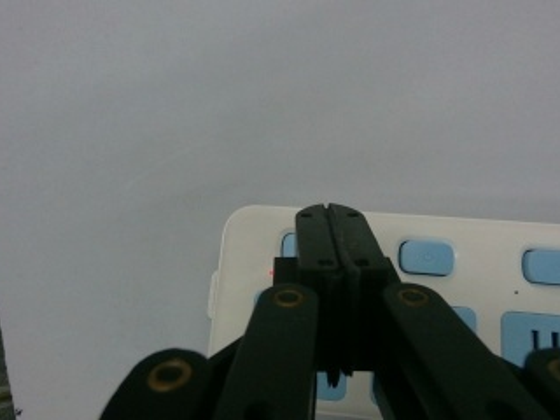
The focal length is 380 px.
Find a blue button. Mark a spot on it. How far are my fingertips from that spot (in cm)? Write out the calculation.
Where the fingertips would meet: at (328, 235), depth ≈ 11.4 cm
Blue button: at (552, 266), depth ≈ 12.6 cm
Forward = object depth − fingertip depth = 12.6 − 11.4 = 1.2 cm
Right of the fingertips ≈ 7.6 cm
Down from the fingertips ≈ 1.1 cm
Straight-line distance = √(forward² + right² + down²) = √(1.2² + 7.6² + 1.1²) = 7.8 cm
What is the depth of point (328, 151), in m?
0.177
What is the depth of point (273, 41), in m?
0.192
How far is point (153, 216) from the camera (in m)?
0.178
